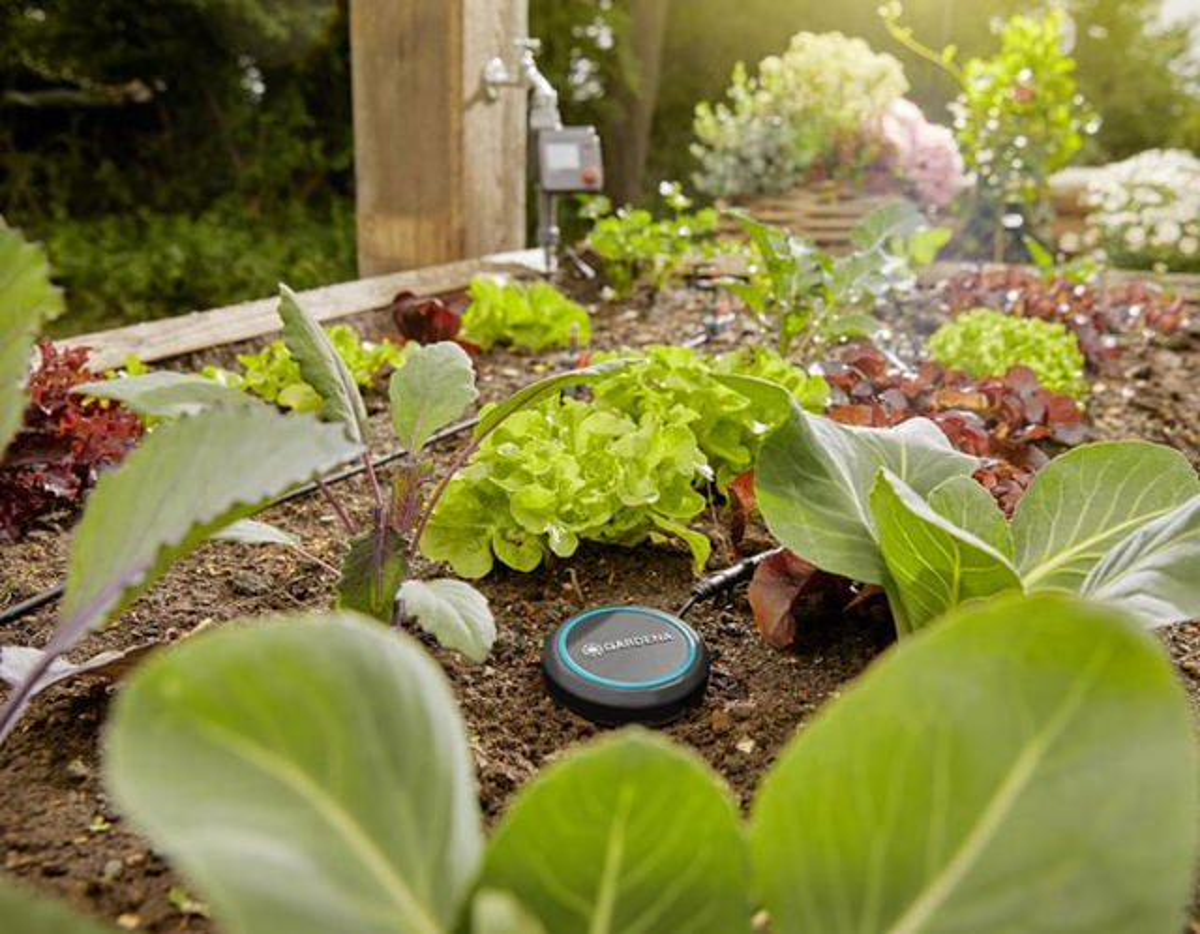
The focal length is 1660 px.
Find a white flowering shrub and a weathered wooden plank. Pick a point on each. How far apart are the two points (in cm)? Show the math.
White flowering shrub: pixel (795, 117), depth ≈ 390.5 cm
Weathered wooden plank: pixel (269, 321), depth ≈ 215.8 cm
Difference across the image ≈ 109.5 cm
Depth difference = 390.5 - 215.8 = 174.7 cm
Distance = √(difference across the image² + depth difference²) = √(109.5² + 174.7²) = 206.2 cm
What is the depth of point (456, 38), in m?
2.487
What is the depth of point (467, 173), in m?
2.591
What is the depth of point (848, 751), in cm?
95.3
